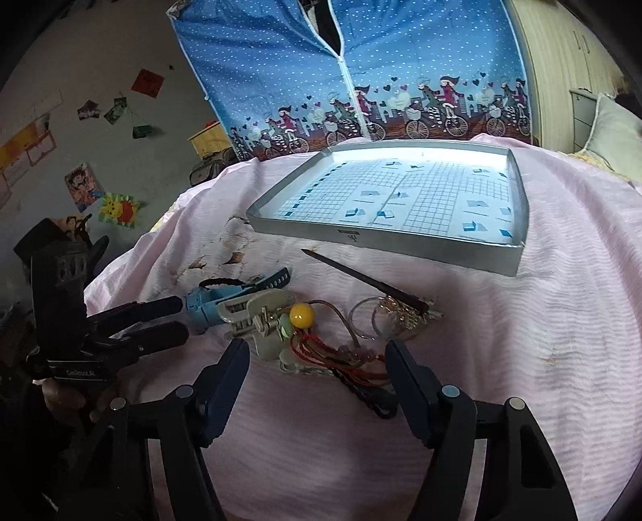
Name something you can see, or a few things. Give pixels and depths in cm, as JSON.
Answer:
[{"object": "yellow bead", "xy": [301, 315], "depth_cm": 16.1}, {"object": "hair clip", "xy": [261, 321], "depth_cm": 16.6}, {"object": "tray", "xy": [385, 241], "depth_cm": 21.6}, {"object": "watch", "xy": [209, 303], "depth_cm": 20.3}]

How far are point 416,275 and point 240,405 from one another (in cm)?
16.7

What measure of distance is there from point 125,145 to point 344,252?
2.373 metres

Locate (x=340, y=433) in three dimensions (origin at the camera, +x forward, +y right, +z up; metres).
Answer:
(0.118, 0.013, -0.086)

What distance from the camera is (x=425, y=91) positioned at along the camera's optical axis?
665 millimetres

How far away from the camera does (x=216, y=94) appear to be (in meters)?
0.950

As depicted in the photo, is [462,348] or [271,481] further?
[462,348]

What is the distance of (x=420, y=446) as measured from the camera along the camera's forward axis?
98 mm

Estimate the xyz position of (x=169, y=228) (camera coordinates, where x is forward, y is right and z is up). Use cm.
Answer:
(42.8, -29.7, 10.2)

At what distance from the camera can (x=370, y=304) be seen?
7.59 inches

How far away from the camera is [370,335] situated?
169 millimetres

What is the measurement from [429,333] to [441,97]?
38.22 inches

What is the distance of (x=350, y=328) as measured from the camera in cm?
17.9

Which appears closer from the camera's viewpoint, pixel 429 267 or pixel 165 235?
pixel 429 267

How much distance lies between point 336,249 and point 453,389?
0.663 feet

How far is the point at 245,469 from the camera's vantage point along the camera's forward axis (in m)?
0.106

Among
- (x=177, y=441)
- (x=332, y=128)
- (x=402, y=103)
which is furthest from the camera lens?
(x=332, y=128)

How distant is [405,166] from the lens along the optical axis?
13.56 inches
